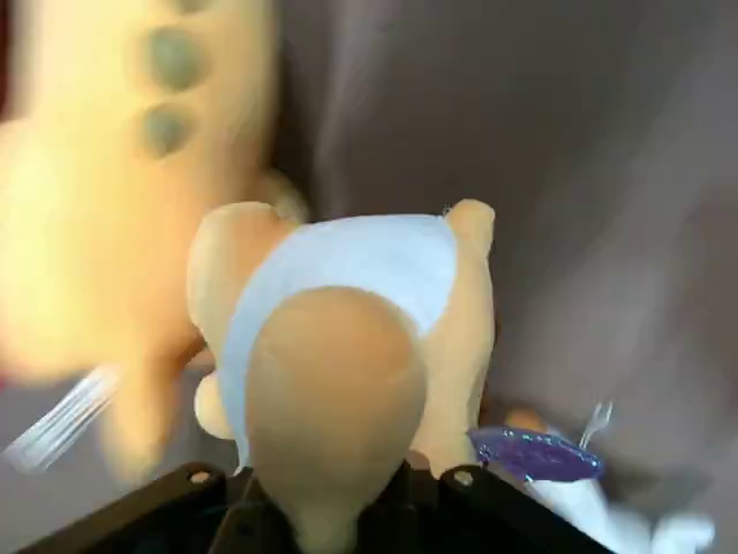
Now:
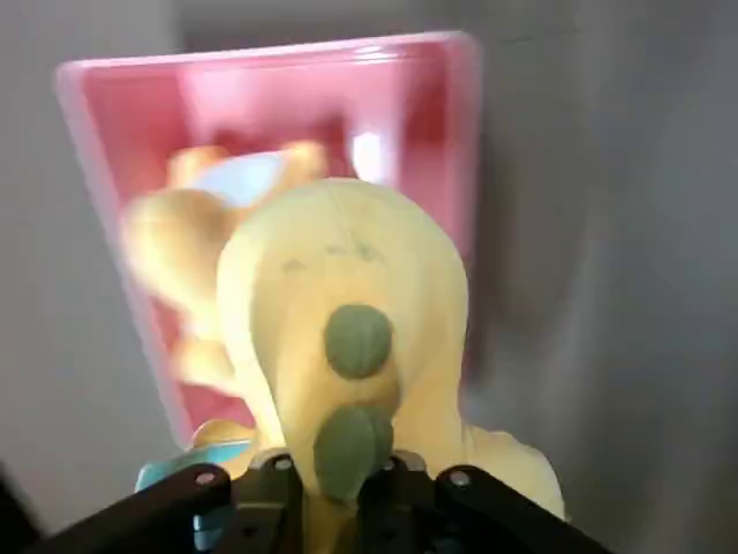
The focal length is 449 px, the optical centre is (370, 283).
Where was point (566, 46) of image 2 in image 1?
out of view
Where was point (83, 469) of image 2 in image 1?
out of view
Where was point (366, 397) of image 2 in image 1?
moved
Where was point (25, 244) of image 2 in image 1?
out of view
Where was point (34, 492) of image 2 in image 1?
out of view
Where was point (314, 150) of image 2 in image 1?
out of view
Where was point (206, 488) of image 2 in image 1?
on the gripper
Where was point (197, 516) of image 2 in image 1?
on the gripper
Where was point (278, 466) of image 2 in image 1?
on the gripper
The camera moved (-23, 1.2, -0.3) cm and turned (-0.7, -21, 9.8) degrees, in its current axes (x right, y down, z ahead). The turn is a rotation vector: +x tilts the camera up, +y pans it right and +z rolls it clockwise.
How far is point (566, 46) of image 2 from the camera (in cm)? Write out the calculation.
Match in image 1: out of view, so can't triangulate
Estimated depth ~ 29.2 cm
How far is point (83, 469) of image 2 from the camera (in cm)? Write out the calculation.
Match in image 1: out of view, so can't triangulate
Estimated depth ~ 66.2 cm
